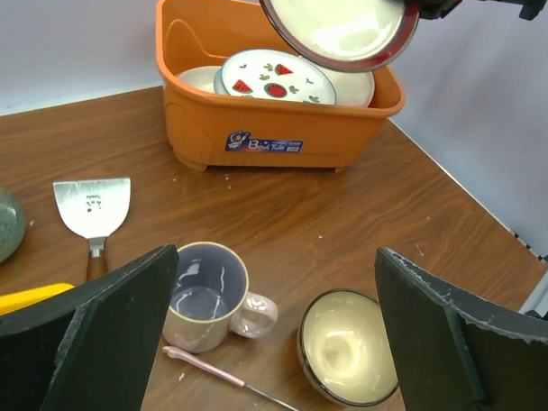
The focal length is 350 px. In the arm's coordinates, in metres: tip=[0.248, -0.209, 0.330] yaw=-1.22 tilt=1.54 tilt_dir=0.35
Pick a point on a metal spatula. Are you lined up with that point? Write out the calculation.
Metal spatula: pixel (93, 205)
Where the gripper would land if lowered straight down: (210, 398)
Error right in the image ≈ -0.186 m
Error up in the image ≈ 0.211 m
Image right, in the arm's axes = (cos(yaw), sin(yaw)) = (cos(-1.22), sin(-1.22)) = (0.344, -0.939)
Image up, in the arm's axes = (-sin(yaw), cos(yaw)) = (0.939, 0.344)
Move = error right * image right + error up * image up = -0.186 * (0.344, -0.939) + 0.211 * (0.939, 0.344) = (0.134, 0.247) m
New position = tip + move = (0.248, -0.209) + (0.134, 0.247) = (0.382, 0.038) m
Distance to move = sqrt(0.134^2 + 0.247^2) = 0.281 m
Lined up (within 0.02 m)? 0.281 >= 0.02, so no
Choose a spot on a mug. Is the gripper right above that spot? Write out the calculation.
Mug: pixel (213, 303)
Where the gripper would land if lowered straight down: (210, 398)
Error right in the image ≈ -0.013 m
Error up in the image ≈ 0.105 m
Image right, in the arm's axes = (cos(yaw), sin(yaw)) = (cos(-1.22), sin(-1.22)) = (0.344, -0.939)
Image up, in the arm's axes = (-sin(yaw), cos(yaw)) = (0.939, 0.344)
Move = error right * image right + error up * image up = -0.013 * (0.344, -0.939) + 0.105 * (0.939, 0.344) = (0.094, 0.048) m
New position = tip + move = (0.248, -0.209) + (0.094, 0.048) = (0.342, -0.161) m
Distance to move = sqrt(0.094^2 + 0.048^2) = 0.106 m
Lined up (within 0.02 m)? 0.106 >= 0.02, so no
